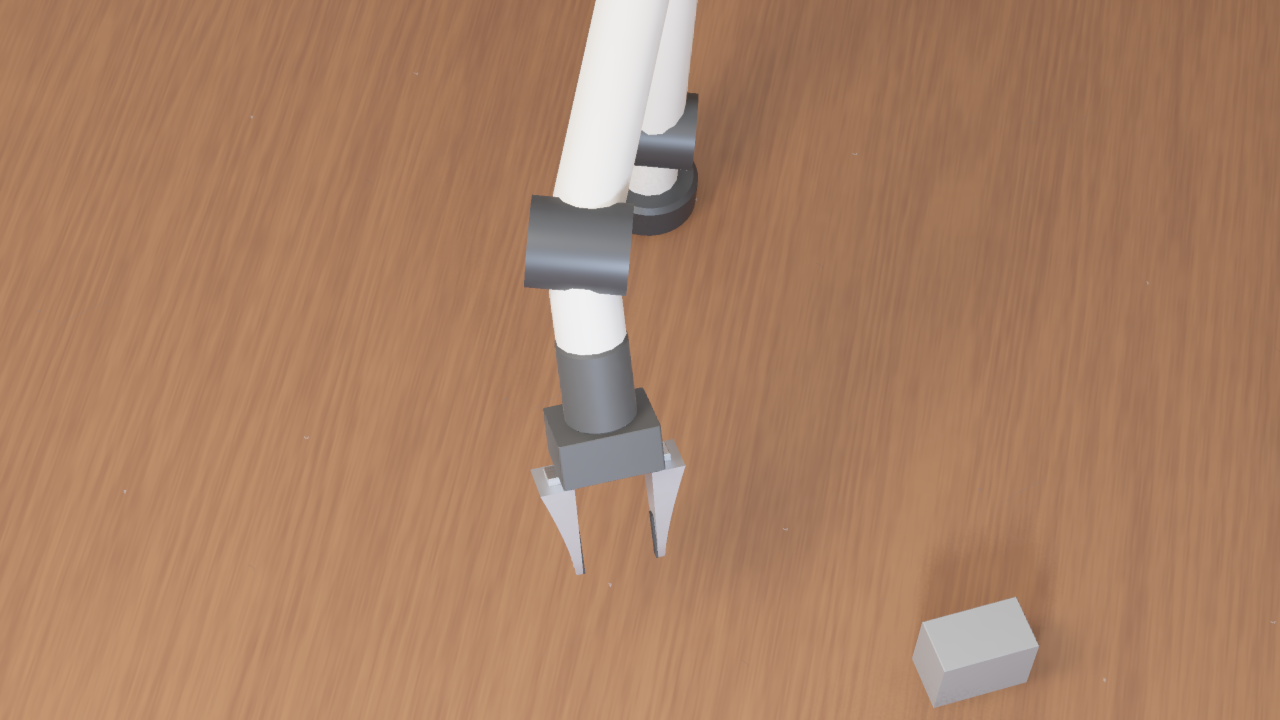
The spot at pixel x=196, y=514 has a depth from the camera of 2.2 m.
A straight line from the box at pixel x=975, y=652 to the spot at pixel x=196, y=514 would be 0.6 m long.
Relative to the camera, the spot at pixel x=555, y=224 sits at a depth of 1.9 m.
